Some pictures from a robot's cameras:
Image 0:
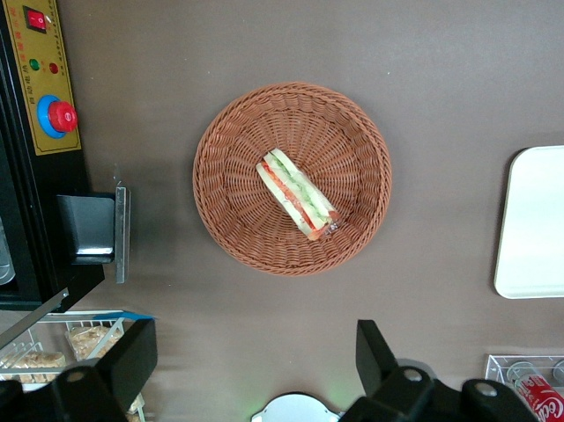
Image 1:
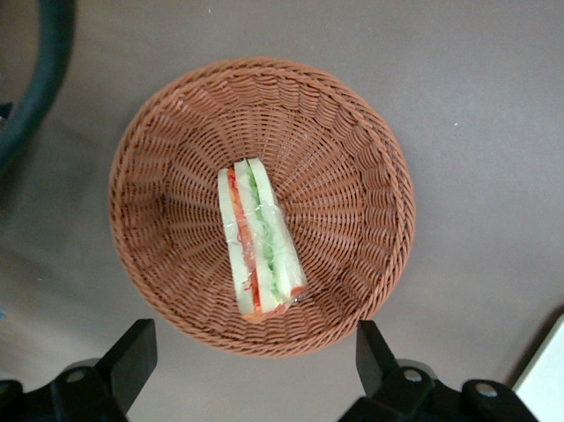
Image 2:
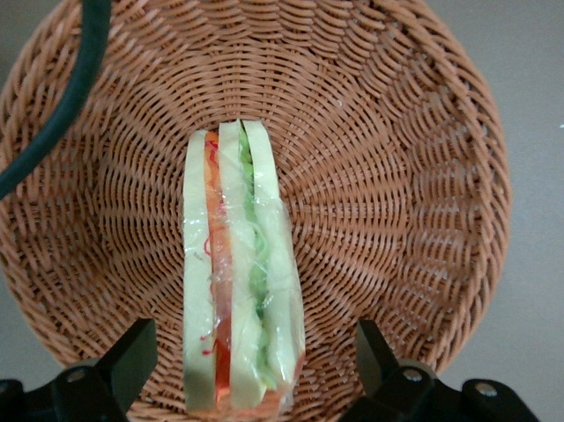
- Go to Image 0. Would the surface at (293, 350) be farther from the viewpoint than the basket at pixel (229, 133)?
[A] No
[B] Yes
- B
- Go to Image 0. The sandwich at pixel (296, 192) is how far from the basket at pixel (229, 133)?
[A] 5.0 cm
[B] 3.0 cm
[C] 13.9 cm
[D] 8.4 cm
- C
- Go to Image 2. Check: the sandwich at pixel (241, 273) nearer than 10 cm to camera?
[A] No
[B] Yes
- A
